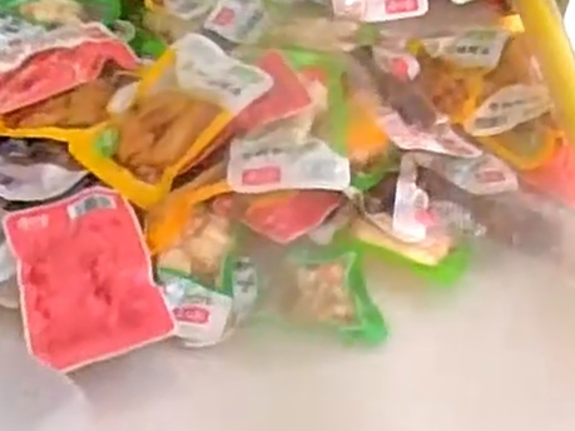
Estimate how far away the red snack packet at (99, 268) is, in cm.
54.2
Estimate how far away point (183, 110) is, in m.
0.628
